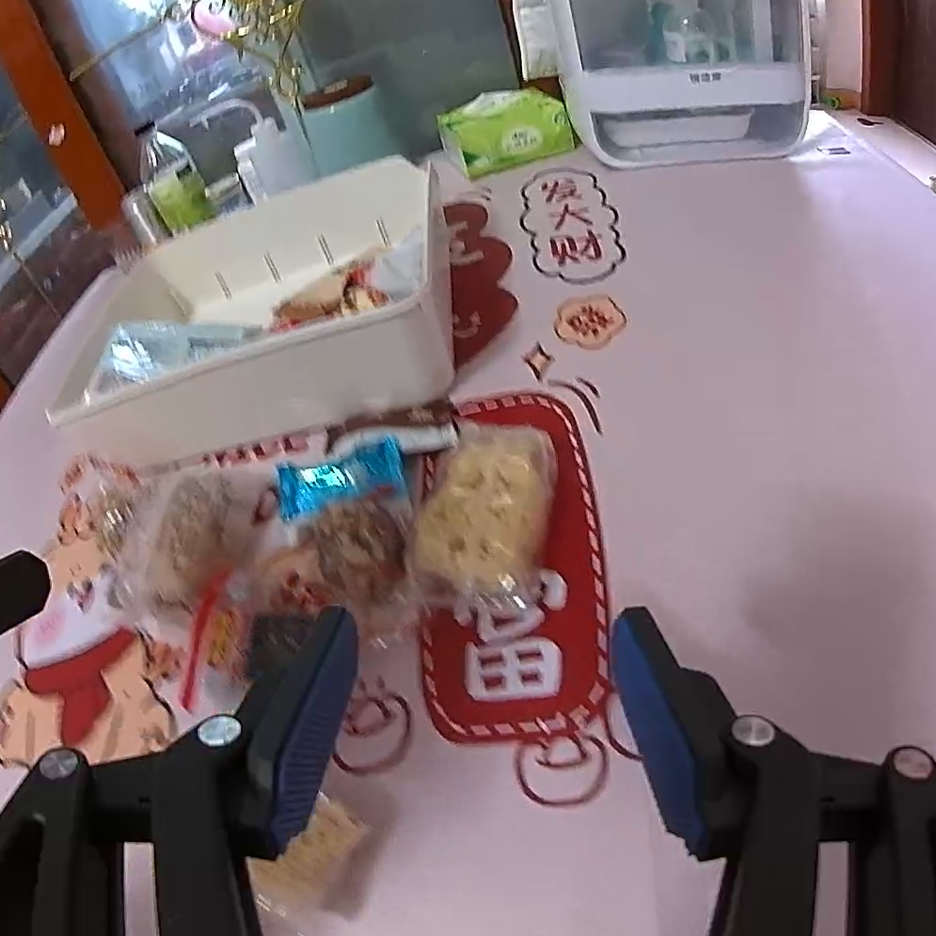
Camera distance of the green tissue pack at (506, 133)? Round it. It's about 0.54 meters away.
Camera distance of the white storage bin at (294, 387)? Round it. It's about 0.34 meters away.
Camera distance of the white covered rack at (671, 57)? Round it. It's about 0.42 meters away.
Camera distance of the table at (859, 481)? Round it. It's about 0.27 meters away.
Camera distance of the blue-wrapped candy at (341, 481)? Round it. It's about 0.31 meters away.
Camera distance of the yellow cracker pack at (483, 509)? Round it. It's about 0.27 meters away.
